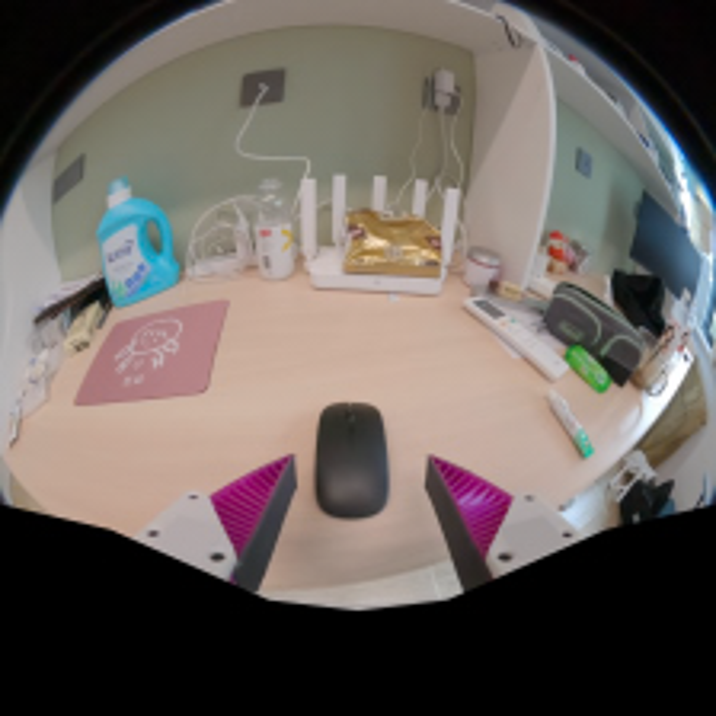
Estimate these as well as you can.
From what you can see, is the small dark mouse at [353, 455] too wide to fit between fingers opened to 3.1 cm?
yes
Could you check if the small dark mouse at [353, 455] is to the left or right of the blue bottle at [132, 270] in this image?
right
Does the blue bottle at [132, 270] need to move down or up in the image so that it reaches the small dark mouse at [353, 455]?
down
does moving the small dark mouse at [353, 455] to the blue bottle at [132, 270] mean bringing it closer to the camera or farther from the camera?
farther
